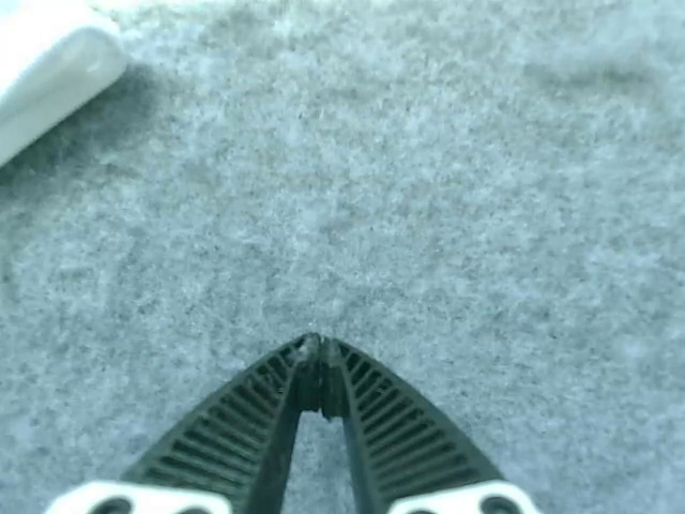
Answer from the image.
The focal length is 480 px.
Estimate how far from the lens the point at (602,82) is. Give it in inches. 5.5 inches
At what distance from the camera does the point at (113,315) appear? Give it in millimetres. 149 millimetres
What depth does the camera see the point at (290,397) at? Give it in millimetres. 106 millimetres
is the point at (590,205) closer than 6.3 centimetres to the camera no
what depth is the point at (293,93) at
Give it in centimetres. 15.2 centimetres
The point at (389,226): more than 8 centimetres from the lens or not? yes
